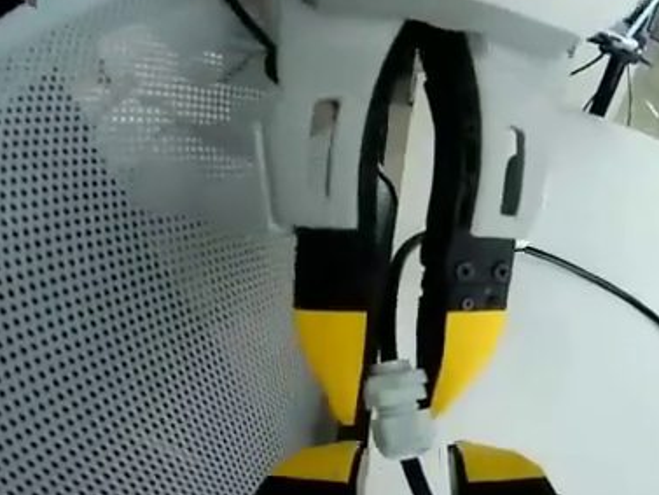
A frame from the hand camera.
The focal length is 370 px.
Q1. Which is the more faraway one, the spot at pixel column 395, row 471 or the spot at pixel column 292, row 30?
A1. The spot at pixel column 395, row 471

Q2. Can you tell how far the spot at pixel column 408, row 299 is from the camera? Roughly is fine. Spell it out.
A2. Twenty-four centimetres

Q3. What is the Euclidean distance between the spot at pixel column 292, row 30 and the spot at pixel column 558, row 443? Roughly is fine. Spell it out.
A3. Twenty-four centimetres

